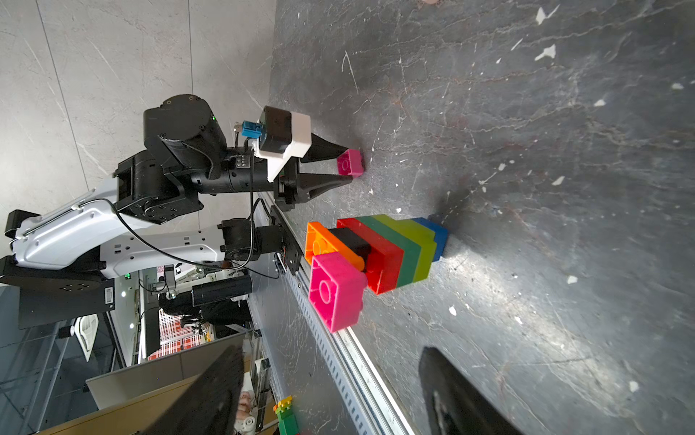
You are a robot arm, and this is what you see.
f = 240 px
> What's the distance to the top pink brick seen at (334, 290) from the camera position? No need to be exact.
~0.15 m
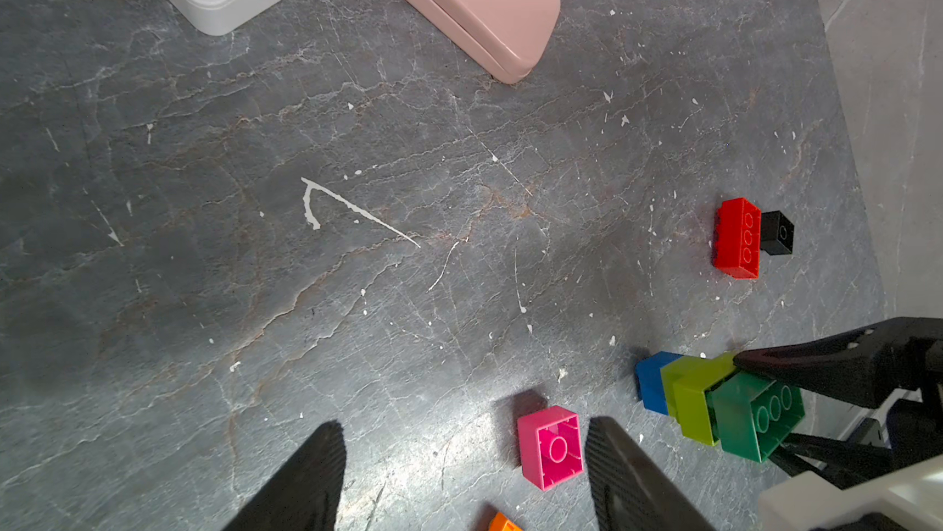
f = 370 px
> What's the distance to the red brick seen at (735, 238) from the camera position? No need to be exact.
~0.33 m
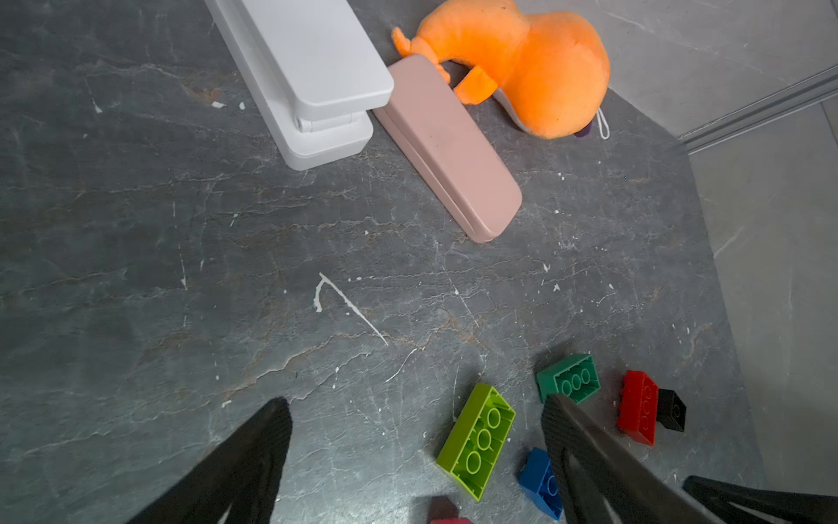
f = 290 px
> What's the distance to the long lime brick seen at (478, 436) from the camera position? No need to be exact.
~0.21 m
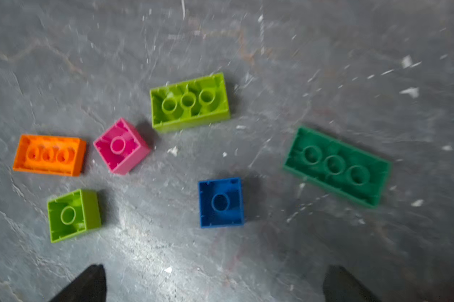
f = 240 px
> What's the distance to the blue brick seen at (220, 201) from the camera position? No need to be exact.
~0.19 m
